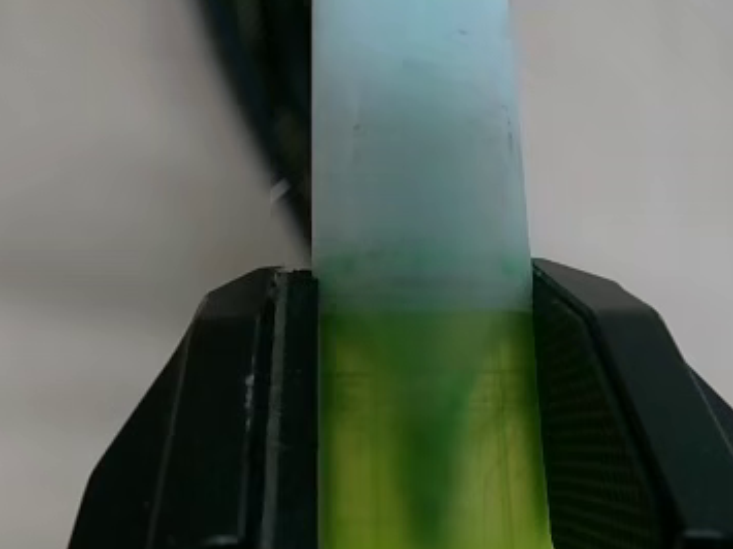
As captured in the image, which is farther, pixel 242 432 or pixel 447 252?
pixel 447 252

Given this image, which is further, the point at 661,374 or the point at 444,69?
the point at 444,69

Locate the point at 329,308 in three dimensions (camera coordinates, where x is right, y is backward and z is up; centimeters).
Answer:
(-0.4, -8.8, -0.4)

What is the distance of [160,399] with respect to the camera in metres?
0.07

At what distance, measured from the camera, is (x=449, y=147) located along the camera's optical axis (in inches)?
3.72

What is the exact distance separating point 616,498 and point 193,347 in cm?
3.8

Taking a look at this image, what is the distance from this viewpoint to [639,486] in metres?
0.06

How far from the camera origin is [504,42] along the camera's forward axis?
0.10 m

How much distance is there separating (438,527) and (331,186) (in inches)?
1.49

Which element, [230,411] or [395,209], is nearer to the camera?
[230,411]

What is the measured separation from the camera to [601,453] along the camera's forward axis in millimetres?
71

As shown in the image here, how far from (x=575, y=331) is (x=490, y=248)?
16 millimetres

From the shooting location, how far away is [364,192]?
0.09m

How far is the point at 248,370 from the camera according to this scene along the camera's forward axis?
0.236 ft

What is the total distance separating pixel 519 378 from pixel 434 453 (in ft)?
0.04

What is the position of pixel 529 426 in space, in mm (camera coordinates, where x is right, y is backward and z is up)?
(17, -88, -16)

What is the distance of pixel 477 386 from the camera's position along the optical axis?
0.09 m

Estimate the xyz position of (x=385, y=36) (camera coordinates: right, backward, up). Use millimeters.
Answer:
(2, -98, 29)

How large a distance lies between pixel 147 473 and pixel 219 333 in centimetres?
1.6

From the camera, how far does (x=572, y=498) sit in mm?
79
